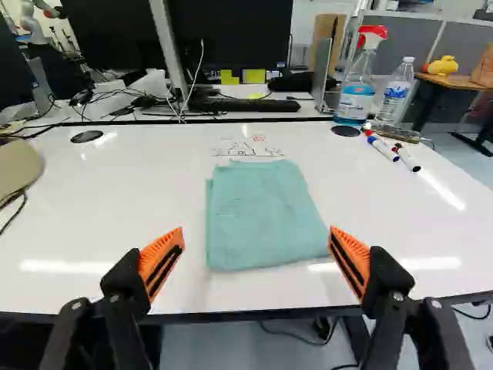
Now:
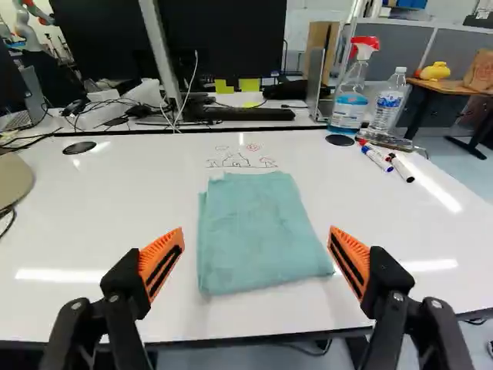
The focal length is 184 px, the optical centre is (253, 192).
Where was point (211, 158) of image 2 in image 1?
[217, 147]
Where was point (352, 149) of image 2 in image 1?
[358, 140]
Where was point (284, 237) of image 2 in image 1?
[290, 221]
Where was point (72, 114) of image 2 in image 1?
[79, 104]
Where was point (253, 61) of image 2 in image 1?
[259, 51]
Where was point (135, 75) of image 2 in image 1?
[140, 66]
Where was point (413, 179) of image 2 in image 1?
[419, 168]
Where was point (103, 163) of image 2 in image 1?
[111, 150]
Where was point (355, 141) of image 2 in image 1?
[361, 132]
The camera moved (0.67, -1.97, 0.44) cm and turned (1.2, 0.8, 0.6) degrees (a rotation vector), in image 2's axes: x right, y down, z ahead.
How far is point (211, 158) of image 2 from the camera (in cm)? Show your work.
Match in image 1: (217, 147)
Lens distortion: small
Corrected for the turn = (217, 147) rotated by (-1.2, -0.8, -0.6) degrees = (214, 151)
Shift in y = 151 − 158 = -7 px, too small to triangulate
Depth ≈ 51.6 cm
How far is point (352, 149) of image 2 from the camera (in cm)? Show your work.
Match in image 1: (358, 140)
Lens distortion: small
Corrected for the turn = (358, 140) rotated by (-1.2, -0.8, -0.6) degrees = (354, 143)
Shift in y = 143 − 149 = -6 px, too small to triangulate
Depth ≈ 55.2 cm
